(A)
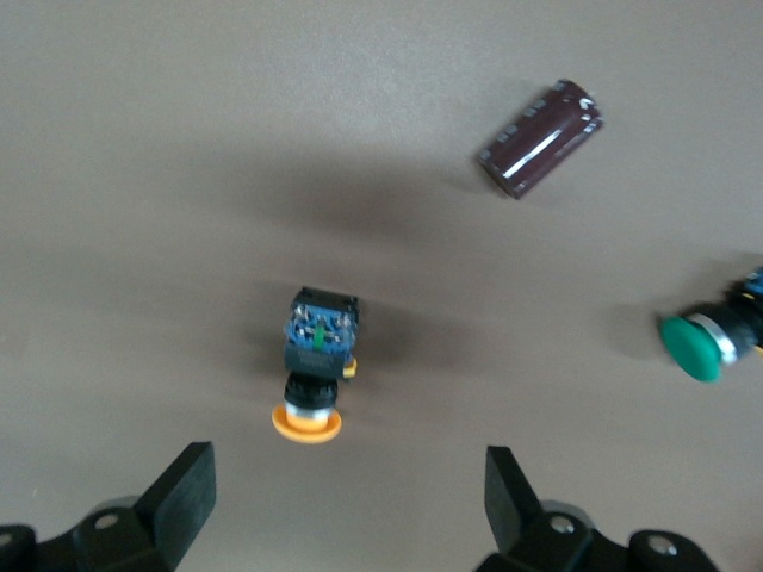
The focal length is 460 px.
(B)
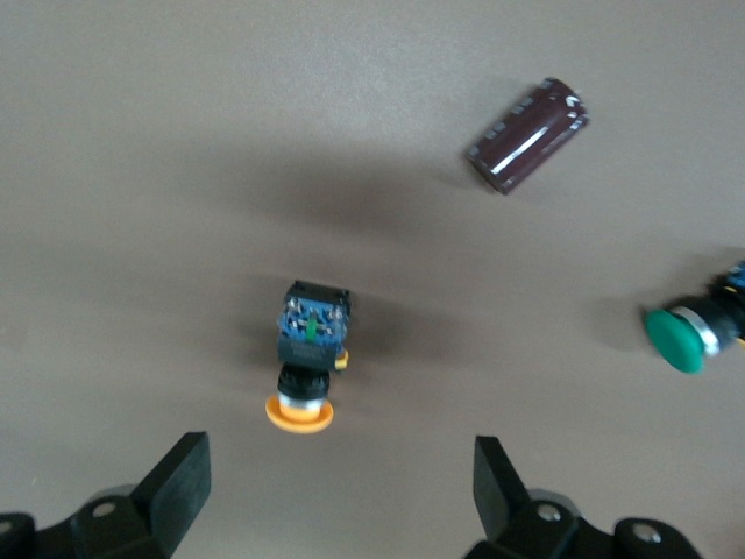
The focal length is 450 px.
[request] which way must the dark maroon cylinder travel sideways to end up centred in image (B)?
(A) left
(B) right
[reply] (A) left
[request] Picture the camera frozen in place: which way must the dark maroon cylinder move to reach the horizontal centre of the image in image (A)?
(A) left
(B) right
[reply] (A) left
